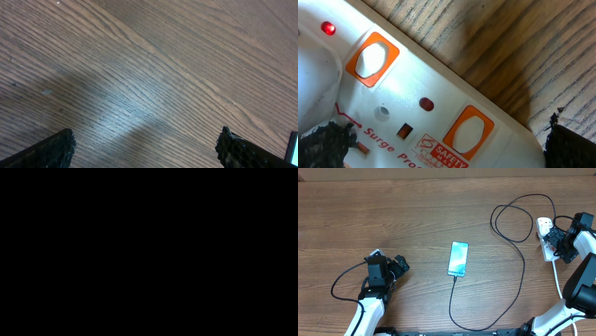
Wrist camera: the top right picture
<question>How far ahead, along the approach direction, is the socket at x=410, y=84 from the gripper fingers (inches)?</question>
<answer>0.4 inches</answer>
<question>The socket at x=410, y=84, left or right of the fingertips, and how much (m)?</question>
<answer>0.017 metres left</answer>
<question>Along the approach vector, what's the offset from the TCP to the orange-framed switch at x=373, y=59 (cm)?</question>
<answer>1.3 centimetres</answer>
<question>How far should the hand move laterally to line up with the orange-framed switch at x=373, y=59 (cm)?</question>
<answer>3.4 centimetres left</answer>
